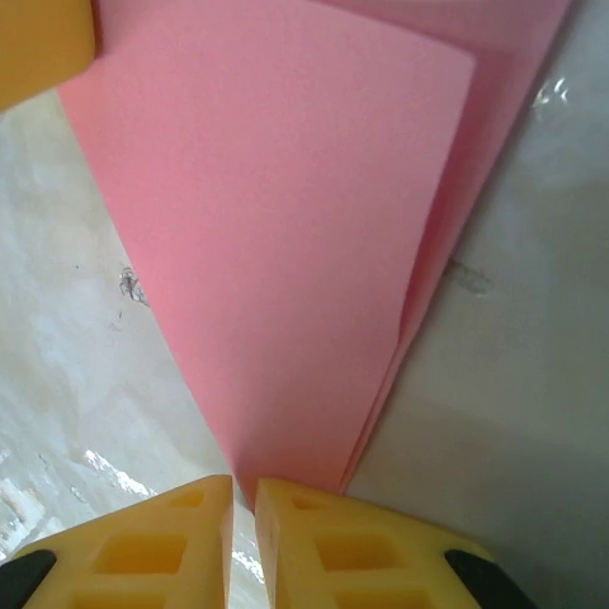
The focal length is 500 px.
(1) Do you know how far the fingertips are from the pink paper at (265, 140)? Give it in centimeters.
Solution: 6.4 centimeters
